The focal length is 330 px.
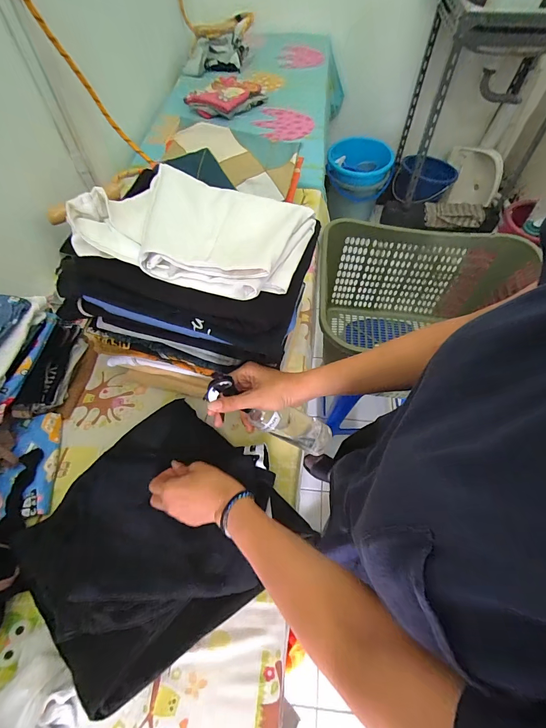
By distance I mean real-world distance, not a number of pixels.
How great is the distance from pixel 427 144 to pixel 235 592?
198.4cm

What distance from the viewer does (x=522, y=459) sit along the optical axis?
16.9cm

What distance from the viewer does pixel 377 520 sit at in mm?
227

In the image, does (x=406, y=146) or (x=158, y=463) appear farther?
(x=406, y=146)

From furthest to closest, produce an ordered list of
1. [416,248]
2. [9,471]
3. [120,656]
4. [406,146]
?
[406,146] > [416,248] > [9,471] > [120,656]

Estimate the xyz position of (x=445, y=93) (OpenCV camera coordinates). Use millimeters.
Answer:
(735, -1153, 1419)

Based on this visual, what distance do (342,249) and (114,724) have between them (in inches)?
40.12

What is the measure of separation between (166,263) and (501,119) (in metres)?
2.215

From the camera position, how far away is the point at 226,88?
46.99 inches

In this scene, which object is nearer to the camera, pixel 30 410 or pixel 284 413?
pixel 284 413

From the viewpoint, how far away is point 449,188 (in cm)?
181.9

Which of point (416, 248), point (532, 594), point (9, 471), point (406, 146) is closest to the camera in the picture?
point (532, 594)

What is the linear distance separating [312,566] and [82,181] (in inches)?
42.85

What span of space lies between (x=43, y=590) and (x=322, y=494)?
101.7cm

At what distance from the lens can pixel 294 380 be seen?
17.27 inches

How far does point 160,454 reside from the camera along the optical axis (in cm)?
50.3

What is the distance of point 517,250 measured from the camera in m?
0.916

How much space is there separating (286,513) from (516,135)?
2.411 metres

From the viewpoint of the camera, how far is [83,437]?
58.7cm

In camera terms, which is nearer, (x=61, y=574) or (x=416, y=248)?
(x=61, y=574)

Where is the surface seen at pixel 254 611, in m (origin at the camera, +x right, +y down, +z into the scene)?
(-0.025, 0.337, 0.452)

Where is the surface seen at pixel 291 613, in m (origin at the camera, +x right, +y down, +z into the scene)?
(0.016, 0.217, 0.290)

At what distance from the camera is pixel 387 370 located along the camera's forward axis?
0.404 m
